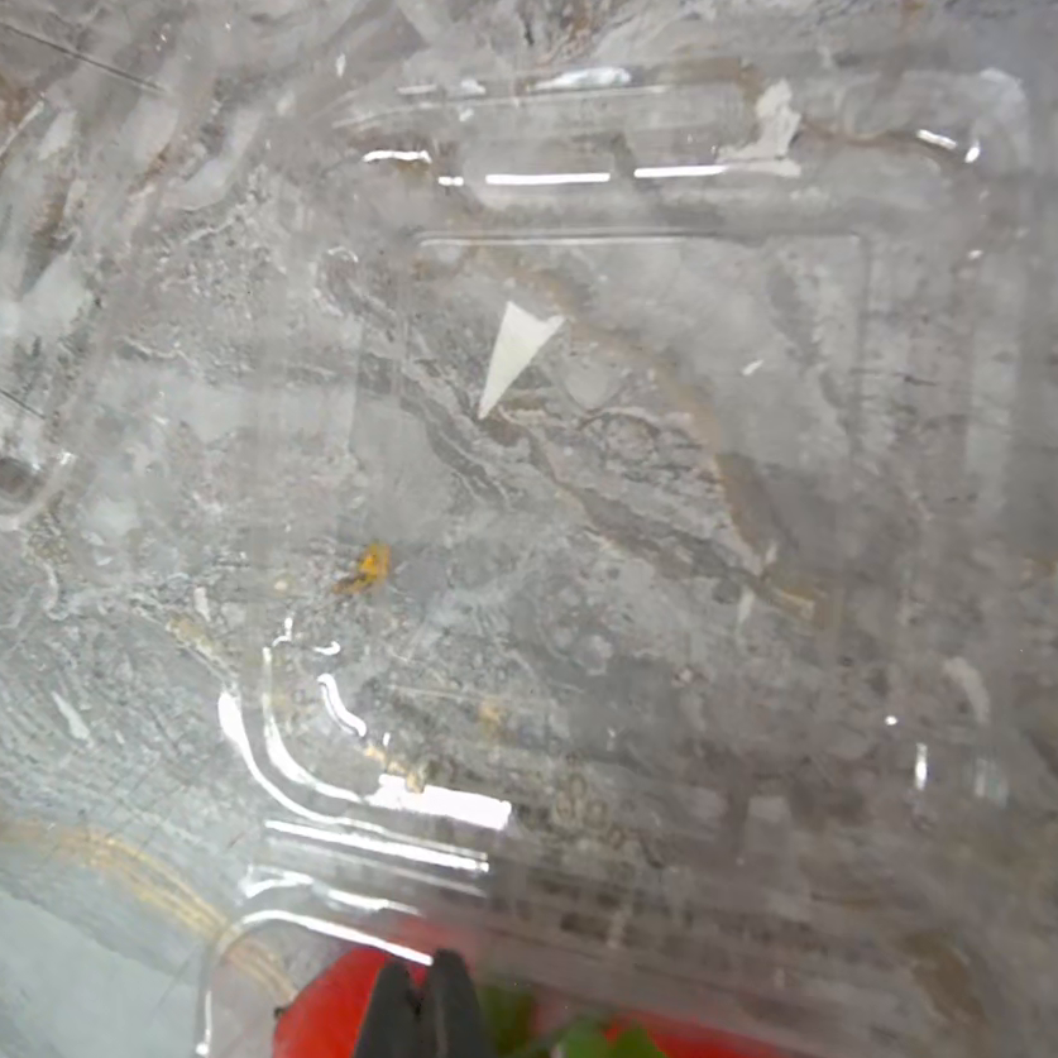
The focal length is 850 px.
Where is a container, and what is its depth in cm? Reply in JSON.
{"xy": [606, 726], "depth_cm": 13.8}
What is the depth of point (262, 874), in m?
0.16
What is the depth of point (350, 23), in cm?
15.9
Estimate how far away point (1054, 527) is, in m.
0.12
